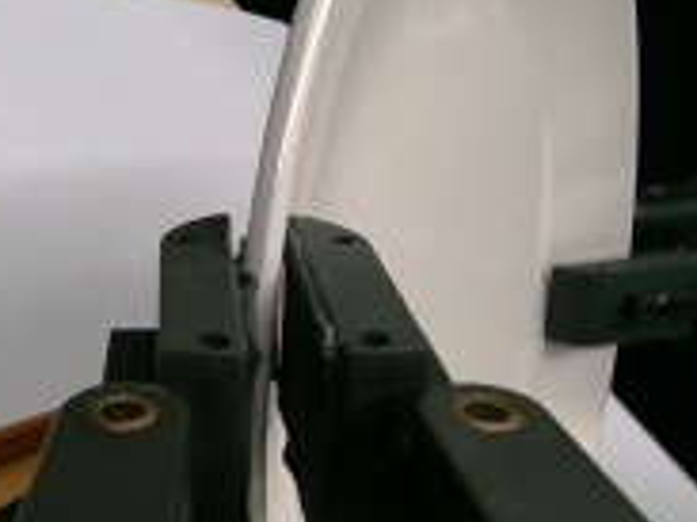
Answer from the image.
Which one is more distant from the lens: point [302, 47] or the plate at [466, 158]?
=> The plate at [466, 158] is more distant.
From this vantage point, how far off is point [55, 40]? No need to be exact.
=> Maybe 39 centimetres.
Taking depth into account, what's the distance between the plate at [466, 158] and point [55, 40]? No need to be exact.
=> Close to 28 centimetres.
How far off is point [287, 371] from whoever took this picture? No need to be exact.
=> Somewhere near 10 centimetres.
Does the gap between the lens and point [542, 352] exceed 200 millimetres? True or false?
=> true
